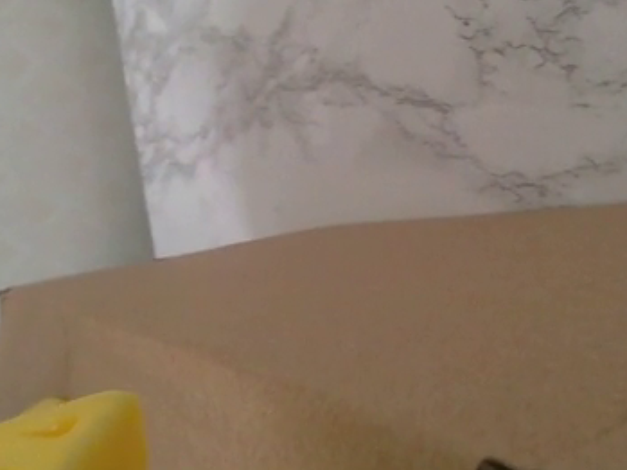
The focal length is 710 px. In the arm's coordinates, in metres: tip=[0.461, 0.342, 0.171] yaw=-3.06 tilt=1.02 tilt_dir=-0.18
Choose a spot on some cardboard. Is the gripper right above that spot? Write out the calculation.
Cardboard: pixel (351, 388)
Spot straight below the gripper: (329, 429)
Offset right in the picture: about 0.001 m
Offset up in the picture: about 0.006 m
Picture right, in the arm's axes = (cos(yaw), sin(yaw)) = (cos(-3.06), sin(-3.06)) = (-0.997, -0.082)
Picture up, in the arm's axes = (-sin(yaw), cos(yaw)) = (0.082, -0.997)
Move = offset right * picture right + offset up * picture up = 0.001 * (-0.997, -0.082) + 0.006 * (0.082, -0.997) = (-0.001, -0.006) m
Goal = tip + move = (0.461, 0.342) + (-0.001, -0.006) = (0.460, 0.336) m
Distance to move = sqrt((-0.001)^2 + (-0.006)^2) = 0.006 m
Lined up (within 0.02 m)? 0.006 < 0.02, so yes
